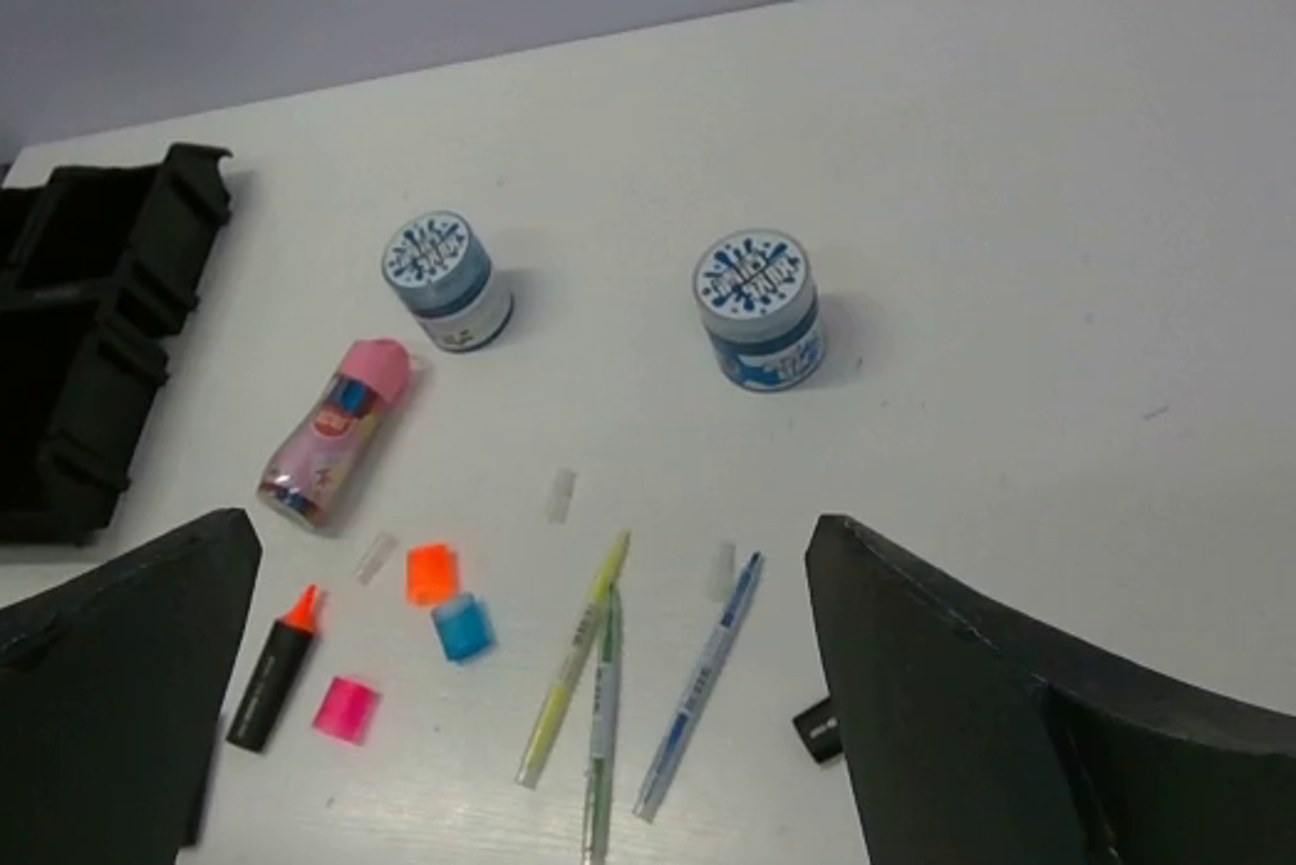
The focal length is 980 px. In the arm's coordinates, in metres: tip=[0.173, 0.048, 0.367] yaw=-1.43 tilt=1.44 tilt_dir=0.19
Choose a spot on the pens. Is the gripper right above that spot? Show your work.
Pens: at (605, 724)
Going straight down, the gripper lands at: (828, 855)
Offset right in the picture: about -0.102 m
Offset up in the picture: about 0.065 m
Picture right, in the arm's axes = (cos(yaw), sin(yaw)) = (cos(-1.43), sin(-1.43)) = (0.140, -0.990)
Picture up, in the arm's axes = (-sin(yaw), cos(yaw)) = (0.990, 0.140)
Move = offset right * picture right + offset up * picture up = -0.102 * (0.140, -0.990) + 0.065 * (0.990, 0.140) = (0.050, 0.110) m
Target = tip + move = (0.173, 0.048) + (0.050, 0.110) = (0.223, 0.158) m
Distance to move = sqrt(0.050^2 + 0.110^2) = 0.121 m
Lined up (within 0.02 m)? 0.121 >= 0.02, so no
